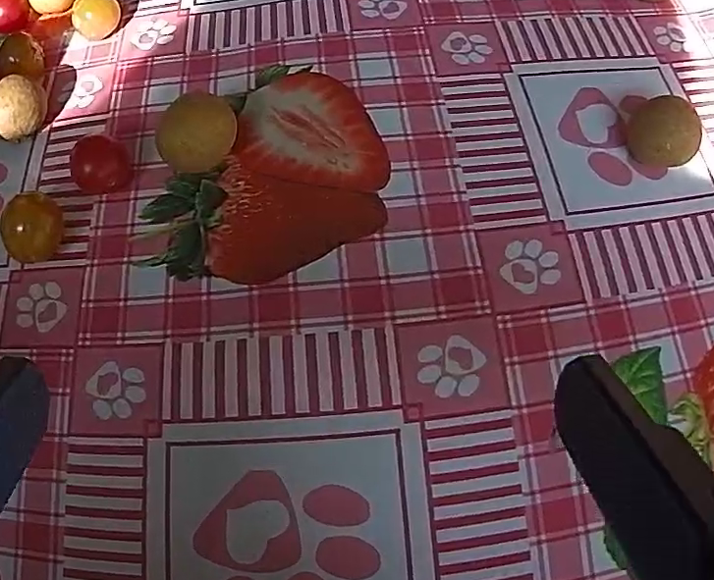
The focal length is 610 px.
Measured from the camera, the point at (48, 543) is 5.7 inches away.
In camera coordinates, the point at (600, 538) has a depth of 5.6 inches.
Measured from the camera, the point at (501, 363) is 6.5 inches away.
Looking through the camera, the point at (131, 156) is about 7.8 inches away.
The estimated depth of the point at (332, 162) from the camera is 7.6 inches.
The point at (217, 420) has a depth from the camera of 6.3 inches.
The distance between the lens and the point at (592, 471) is 3.7 inches.
